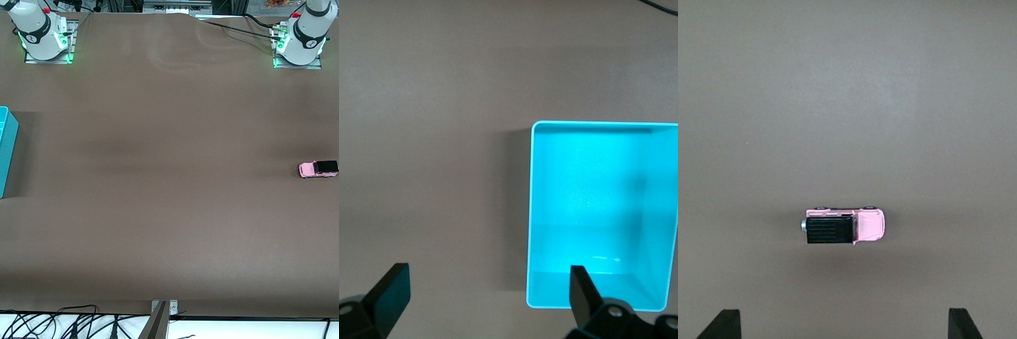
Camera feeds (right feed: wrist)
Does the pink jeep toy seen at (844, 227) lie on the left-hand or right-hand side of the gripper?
left

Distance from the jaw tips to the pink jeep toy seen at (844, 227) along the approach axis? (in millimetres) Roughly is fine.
375 millimetres

